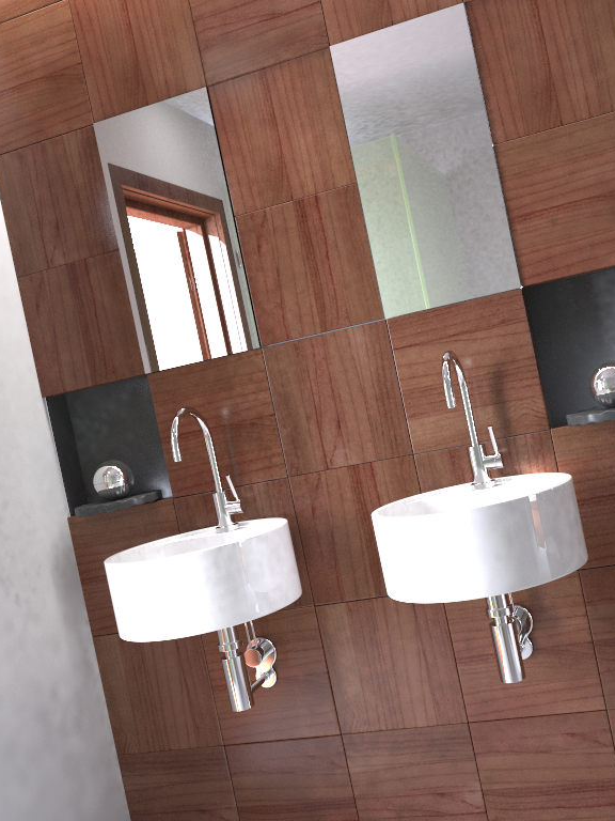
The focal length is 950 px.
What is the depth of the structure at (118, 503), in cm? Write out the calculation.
Edges: (74, 513), (162, 495)
True span ~ 22.9 cm
Apparent span = sqrt((162 - 74)**2 + (513 - 495)**2) = 90 px
Distance from the camera = focal length * true span / apparent span = 950 * 22.9 / 90 = 241.7 cm
